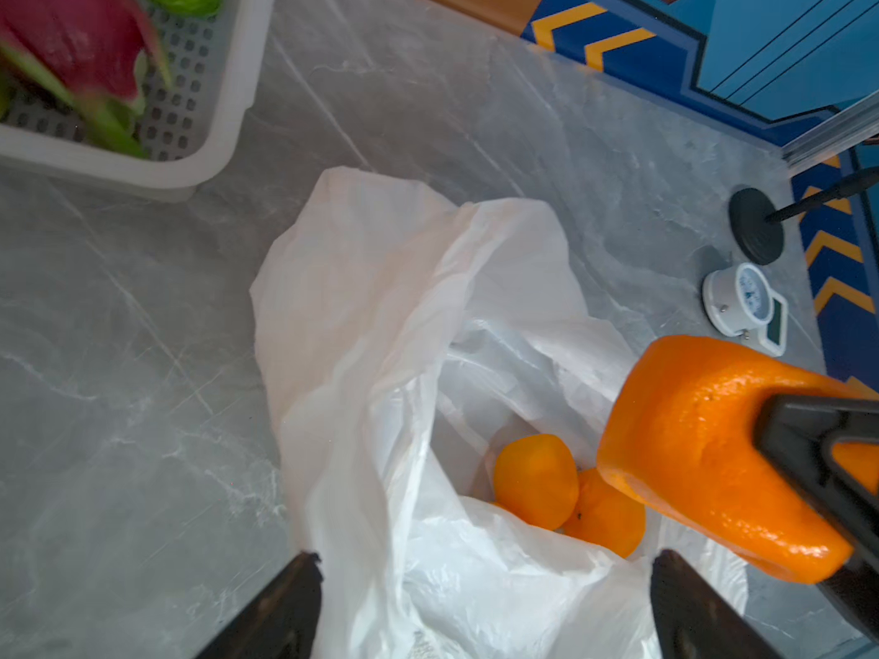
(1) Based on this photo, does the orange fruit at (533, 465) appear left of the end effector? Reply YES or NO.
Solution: NO.
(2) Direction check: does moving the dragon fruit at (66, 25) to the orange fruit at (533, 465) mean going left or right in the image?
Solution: right
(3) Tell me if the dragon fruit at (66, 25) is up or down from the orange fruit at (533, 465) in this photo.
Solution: up
